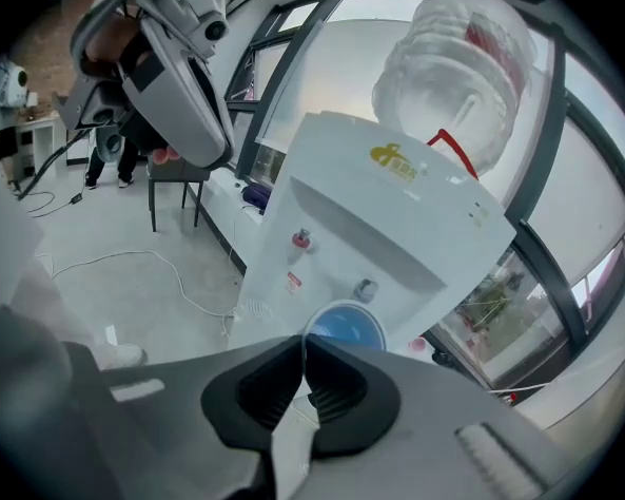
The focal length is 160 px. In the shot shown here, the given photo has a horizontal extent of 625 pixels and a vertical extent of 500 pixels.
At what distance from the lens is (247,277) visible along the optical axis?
33.1cm

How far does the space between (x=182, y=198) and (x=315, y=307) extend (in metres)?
1.57

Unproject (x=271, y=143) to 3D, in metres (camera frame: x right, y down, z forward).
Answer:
(-0.320, -0.854, 1.123)

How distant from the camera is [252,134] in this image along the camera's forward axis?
1126 mm

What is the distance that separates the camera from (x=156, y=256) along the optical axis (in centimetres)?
72.6

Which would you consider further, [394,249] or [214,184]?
[214,184]

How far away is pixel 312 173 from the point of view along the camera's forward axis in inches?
7.73

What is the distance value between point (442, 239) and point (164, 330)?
927 millimetres

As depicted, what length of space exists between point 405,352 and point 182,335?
952 mm

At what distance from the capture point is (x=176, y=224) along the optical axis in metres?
1.01

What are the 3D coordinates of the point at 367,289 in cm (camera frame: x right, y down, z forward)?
(6.5, 4.7, 18.1)

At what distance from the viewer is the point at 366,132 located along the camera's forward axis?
151 mm

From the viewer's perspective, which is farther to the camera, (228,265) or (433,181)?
(228,265)

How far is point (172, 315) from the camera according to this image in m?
0.56

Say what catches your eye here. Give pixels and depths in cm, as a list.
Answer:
- cup (347, 327): 12.2 cm

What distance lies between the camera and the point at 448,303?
13.9 centimetres

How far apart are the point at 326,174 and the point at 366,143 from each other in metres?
0.06

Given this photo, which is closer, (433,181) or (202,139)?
(202,139)
